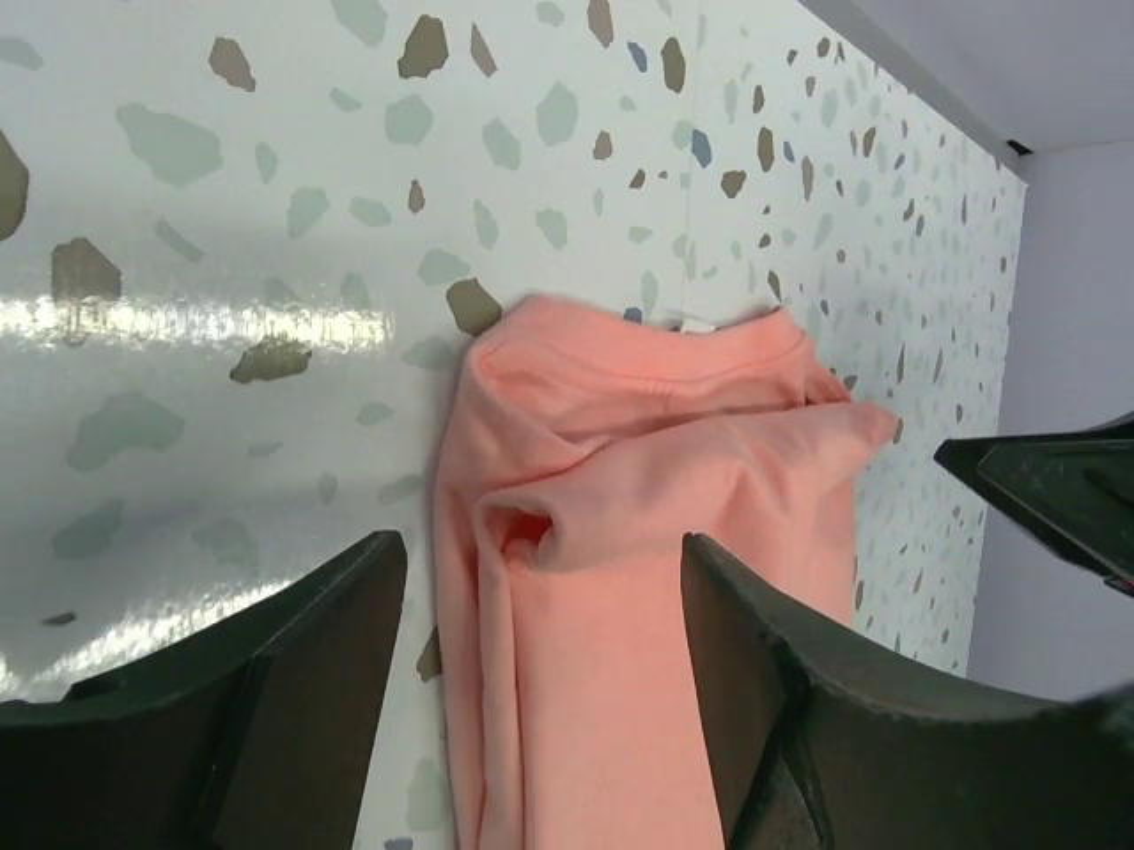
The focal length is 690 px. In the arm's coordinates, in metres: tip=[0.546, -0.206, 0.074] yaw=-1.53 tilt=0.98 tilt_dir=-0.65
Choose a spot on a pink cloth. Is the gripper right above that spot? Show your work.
Pink cloth: pixel (644, 450)
Where the gripper would land: (390, 494)
Gap right in the picture ≈ 0.070 m
Gap up in the picture ≈ 0.008 m
Picture right, in the arm's axes = (cos(yaw), sin(yaw)) = (cos(-1.53), sin(-1.53)) = (0.041, -0.999)
Picture up, in the arm's axes = (-sin(yaw), cos(yaw)) = (0.999, 0.041)
Move = gap right × picture right + gap up × picture up = 0.070 × (0.041, -0.999) + 0.008 × (0.999, 0.041) = (0.011, -0.070) m
New position = tip + move = (0.546, -0.206) + (0.011, -0.070) = (0.557, -0.276) m
Length of the move = √(0.011² + (-0.070)²) = 0.071 m
Lined up (within 0.02 m)? 0.071 ≥ 0.02, so no
